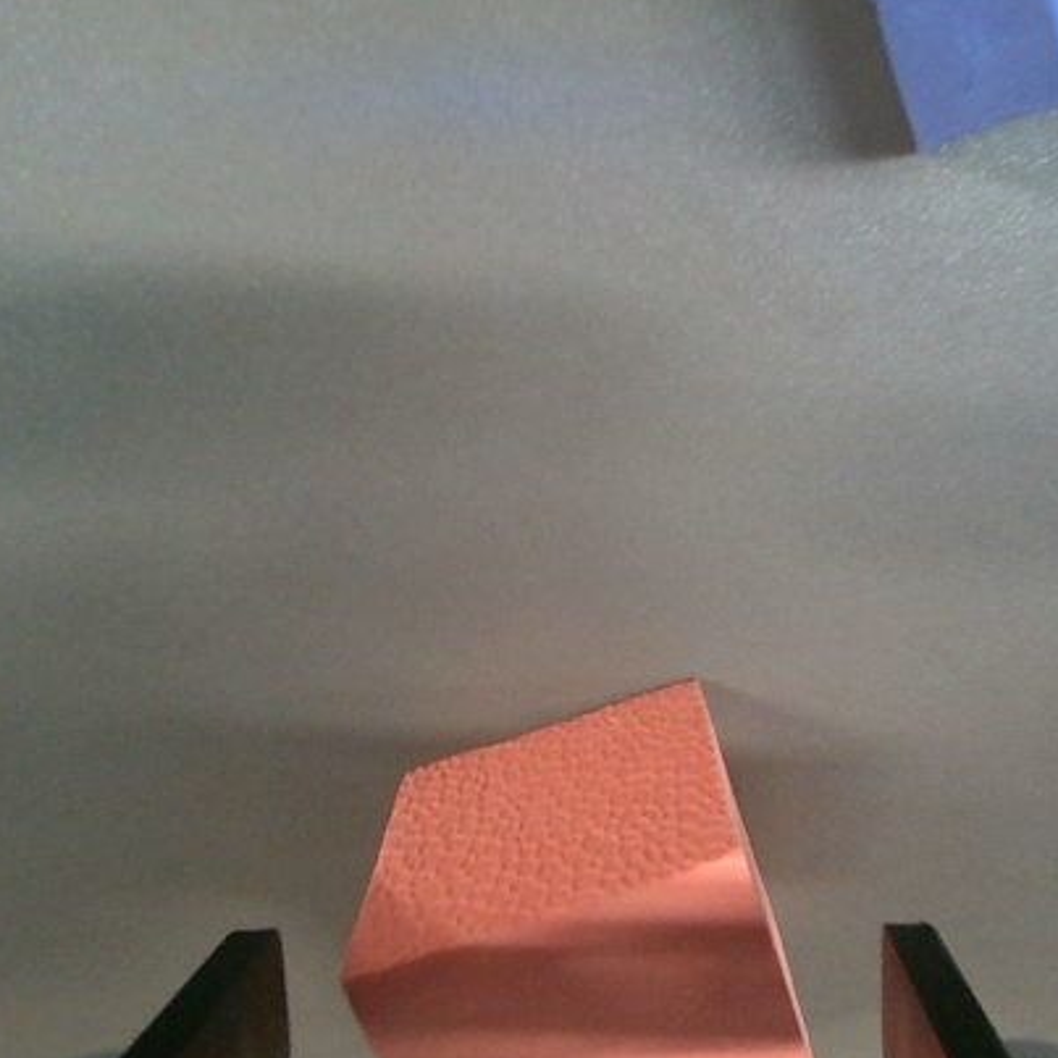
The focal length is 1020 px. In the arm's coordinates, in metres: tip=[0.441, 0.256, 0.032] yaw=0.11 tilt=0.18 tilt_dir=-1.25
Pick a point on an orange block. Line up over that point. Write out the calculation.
Orange block: pixel (578, 956)
Going straight down, the gripper lands at: (585, 938)
Gap right in the picture ≈ 0.000 m
Gap up in the picture ≈ 0.015 m
Picture right, in the arm's axes = (cos(yaw), sin(yaw)) = (cos(0.11), sin(0.11)) = (0.994, 0.110)
Picture up, in the arm's axes = (-sin(yaw), cos(yaw)) = (-0.110, 0.994)
Move = gap right * picture right + gap up * picture up = 0.000 * (0.994, 0.110) + 0.015 * (-0.110, 0.994) = (-0.002, 0.015) m
New position = tip + move = (0.441, 0.256) + (-0.002, 0.015) = (0.439, 0.271) m
Length of the move = sqrt((-0.002)^2 + 0.015^2) = 0.015 m
Lined up to begin with (within 0.02 m)? 0.015 < 0.02, so yes
